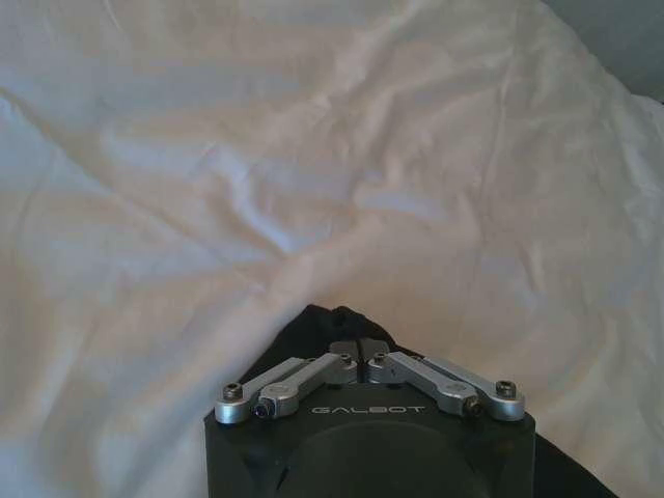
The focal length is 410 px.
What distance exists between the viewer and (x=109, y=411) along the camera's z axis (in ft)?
0.609

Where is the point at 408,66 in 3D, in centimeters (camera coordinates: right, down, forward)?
(8.9, -22.8, 49.4)

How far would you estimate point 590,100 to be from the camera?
0.911 metres

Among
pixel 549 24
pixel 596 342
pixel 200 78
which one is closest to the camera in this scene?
pixel 200 78

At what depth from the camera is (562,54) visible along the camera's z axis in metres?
0.976

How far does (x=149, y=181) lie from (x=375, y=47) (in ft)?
1.118

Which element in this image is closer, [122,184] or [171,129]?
[122,184]

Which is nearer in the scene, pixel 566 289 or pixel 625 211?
pixel 566 289

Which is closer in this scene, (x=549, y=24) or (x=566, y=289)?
(x=566, y=289)

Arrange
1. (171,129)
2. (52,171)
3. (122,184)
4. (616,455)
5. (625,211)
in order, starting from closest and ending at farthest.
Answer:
(52,171) < (122,184) < (171,129) < (616,455) < (625,211)

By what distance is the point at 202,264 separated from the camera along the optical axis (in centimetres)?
24.2

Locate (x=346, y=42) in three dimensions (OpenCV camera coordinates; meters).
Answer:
(0.013, -0.235, 0.450)

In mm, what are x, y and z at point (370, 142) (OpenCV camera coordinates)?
(33, -103, 375)

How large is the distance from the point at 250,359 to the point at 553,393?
0.281 metres

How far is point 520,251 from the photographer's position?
0.432 metres

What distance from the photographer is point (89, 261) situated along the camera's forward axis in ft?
0.685

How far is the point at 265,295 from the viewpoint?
25.5 cm

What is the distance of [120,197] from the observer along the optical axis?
23.2cm

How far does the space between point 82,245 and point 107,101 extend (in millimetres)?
94

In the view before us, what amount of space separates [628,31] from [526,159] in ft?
10.134

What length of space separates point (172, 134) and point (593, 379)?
43.6cm

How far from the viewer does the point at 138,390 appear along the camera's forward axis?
19.6 centimetres

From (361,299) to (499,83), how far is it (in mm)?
505
